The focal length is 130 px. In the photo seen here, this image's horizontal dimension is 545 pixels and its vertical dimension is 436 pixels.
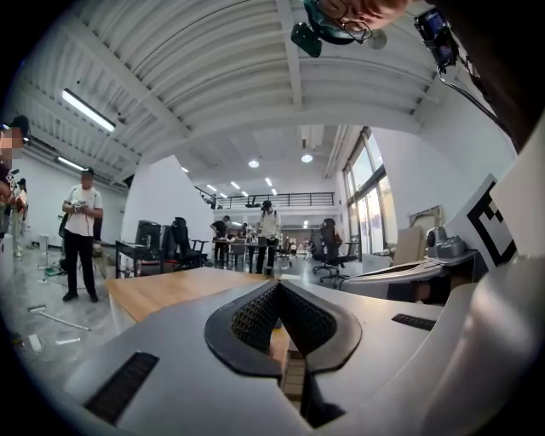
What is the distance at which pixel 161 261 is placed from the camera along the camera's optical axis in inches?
58.29

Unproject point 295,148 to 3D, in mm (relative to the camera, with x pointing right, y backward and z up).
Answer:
(900, -5530, 3162)

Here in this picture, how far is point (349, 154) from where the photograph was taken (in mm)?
4809

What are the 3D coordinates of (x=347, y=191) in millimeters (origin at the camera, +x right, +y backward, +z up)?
(3383, -5592, 1207)

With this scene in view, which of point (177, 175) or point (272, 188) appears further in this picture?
point (272, 188)

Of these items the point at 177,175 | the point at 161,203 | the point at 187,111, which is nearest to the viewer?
the point at 187,111

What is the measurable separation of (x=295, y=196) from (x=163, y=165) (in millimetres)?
5492

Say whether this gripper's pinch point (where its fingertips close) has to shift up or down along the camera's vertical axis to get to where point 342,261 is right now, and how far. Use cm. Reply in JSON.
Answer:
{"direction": "down", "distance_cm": 76.5}

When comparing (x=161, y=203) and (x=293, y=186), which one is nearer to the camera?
(x=161, y=203)

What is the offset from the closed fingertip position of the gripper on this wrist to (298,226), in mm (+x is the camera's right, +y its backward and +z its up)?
(1114, -6131, -417)

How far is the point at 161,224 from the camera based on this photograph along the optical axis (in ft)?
9.242

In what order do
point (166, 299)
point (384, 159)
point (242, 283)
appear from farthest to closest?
point (384, 159), point (242, 283), point (166, 299)

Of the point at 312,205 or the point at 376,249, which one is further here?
the point at 312,205

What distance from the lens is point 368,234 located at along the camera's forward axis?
12.383 feet

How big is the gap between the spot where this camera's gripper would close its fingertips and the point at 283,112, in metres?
1.969

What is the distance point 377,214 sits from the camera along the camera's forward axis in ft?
10.750

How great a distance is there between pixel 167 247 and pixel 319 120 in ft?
14.034

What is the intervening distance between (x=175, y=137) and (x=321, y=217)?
611.0 cm

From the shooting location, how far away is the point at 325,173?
619.0cm

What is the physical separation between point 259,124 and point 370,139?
386.1 centimetres

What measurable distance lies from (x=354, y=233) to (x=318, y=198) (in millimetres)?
2413

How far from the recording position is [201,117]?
1.592m

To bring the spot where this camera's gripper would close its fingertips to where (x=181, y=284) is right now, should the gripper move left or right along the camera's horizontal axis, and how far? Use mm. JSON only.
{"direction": "left", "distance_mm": 610}

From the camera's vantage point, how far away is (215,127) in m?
1.656

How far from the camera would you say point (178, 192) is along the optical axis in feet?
11.621

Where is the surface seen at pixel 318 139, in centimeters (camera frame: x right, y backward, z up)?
(184.0, -484.6, 330.0)

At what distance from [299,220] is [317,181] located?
7.129 ft
